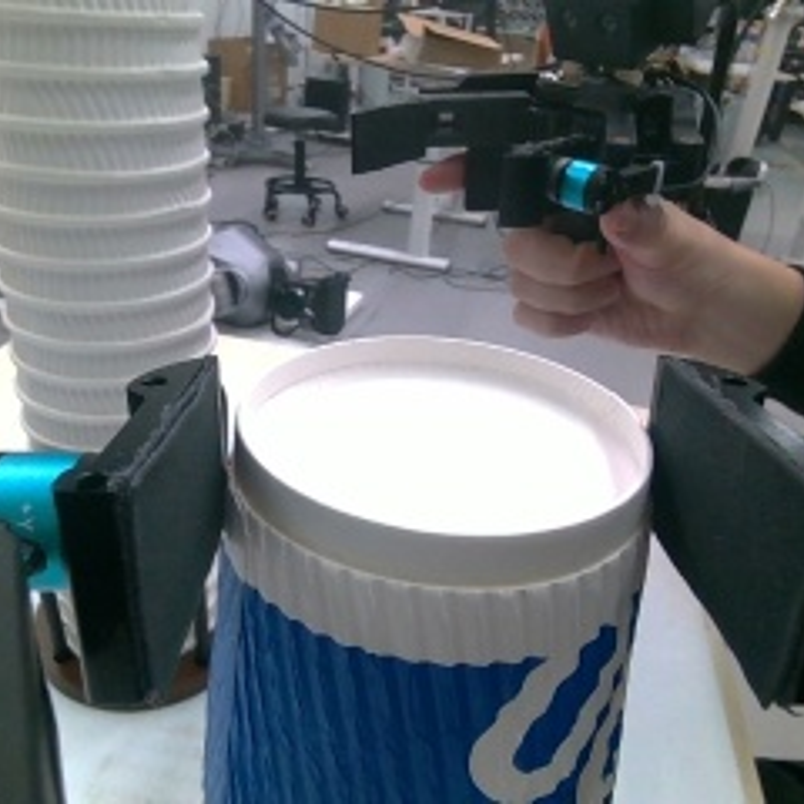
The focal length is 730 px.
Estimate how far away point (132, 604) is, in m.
0.074
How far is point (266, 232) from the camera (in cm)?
308.3
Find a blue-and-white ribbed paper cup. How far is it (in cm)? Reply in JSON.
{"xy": [433, 561], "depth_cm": 8.0}
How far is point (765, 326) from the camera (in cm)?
34.5
